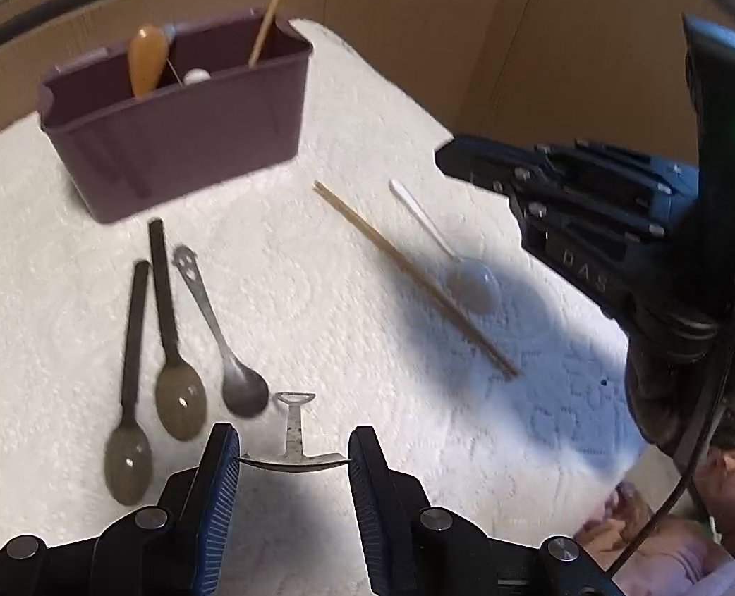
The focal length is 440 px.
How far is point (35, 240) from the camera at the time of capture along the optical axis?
0.267m

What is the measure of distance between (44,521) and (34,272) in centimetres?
18.4

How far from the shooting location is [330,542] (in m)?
0.220

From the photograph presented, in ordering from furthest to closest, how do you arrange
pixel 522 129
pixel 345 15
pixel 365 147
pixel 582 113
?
pixel 522 129, pixel 582 113, pixel 345 15, pixel 365 147

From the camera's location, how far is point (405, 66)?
0.698 metres

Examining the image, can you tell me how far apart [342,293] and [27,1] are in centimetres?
40.7

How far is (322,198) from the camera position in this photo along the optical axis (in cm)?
33.2

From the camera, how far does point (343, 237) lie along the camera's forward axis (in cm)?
31.9

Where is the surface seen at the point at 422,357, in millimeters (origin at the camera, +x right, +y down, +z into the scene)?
(37, 39, 286)

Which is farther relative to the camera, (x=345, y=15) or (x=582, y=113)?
(x=582, y=113)

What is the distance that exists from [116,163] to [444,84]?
752mm

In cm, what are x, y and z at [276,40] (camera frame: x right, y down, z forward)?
(-6.1, -19.8, 28.5)

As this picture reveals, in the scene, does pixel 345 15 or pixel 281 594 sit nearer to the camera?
pixel 281 594

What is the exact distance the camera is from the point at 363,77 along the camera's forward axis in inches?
16.62

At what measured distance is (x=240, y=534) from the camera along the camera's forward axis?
212mm

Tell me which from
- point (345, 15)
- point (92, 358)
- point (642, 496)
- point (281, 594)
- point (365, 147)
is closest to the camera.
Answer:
point (281, 594)

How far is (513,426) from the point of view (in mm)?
275

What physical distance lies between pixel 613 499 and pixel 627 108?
2.158 feet

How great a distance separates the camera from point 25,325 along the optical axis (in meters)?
0.236

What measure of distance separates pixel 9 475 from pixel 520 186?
1.086 ft

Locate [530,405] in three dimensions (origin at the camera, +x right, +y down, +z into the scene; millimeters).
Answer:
(117, 73, 285)

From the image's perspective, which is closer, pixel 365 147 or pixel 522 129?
pixel 365 147

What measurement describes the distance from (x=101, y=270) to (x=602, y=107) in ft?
2.660
